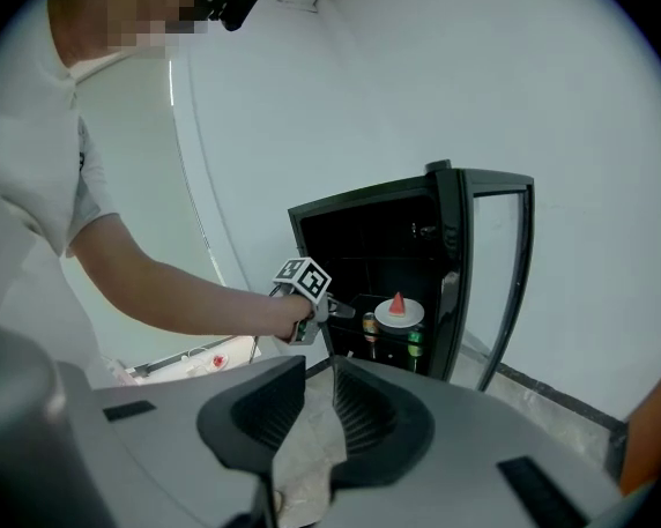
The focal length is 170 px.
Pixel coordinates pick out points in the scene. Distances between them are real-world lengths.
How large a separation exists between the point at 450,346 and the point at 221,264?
2.685ft

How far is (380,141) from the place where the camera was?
85.4 cm

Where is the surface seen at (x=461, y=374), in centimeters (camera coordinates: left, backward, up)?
(-76.9, -76.9, -63.3)

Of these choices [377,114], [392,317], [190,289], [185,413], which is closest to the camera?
[185,413]

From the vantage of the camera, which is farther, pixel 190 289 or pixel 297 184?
pixel 297 184

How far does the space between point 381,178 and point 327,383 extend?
1.291 meters

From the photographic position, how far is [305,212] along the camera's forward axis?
392 millimetres

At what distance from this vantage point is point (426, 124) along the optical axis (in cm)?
59.8

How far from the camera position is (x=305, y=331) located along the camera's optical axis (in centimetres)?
32.5

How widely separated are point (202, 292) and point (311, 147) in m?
0.817

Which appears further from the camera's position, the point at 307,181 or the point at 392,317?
the point at 307,181

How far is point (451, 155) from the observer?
589 millimetres

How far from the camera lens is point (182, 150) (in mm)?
509

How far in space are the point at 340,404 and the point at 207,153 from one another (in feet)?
2.899

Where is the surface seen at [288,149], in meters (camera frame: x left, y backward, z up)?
(0.189, -0.715, 0.527)

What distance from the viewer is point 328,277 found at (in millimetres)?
342

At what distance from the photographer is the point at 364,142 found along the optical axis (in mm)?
873

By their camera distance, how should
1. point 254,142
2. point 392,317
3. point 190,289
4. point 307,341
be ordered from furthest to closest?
point 254,142 → point 392,317 → point 307,341 → point 190,289

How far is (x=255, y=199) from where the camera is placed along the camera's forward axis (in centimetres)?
69.9

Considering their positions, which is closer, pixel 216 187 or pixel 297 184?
pixel 216 187

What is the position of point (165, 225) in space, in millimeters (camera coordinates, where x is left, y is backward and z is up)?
(795, -649, 197)

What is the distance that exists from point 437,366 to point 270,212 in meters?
0.795

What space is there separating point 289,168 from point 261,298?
26.77 inches
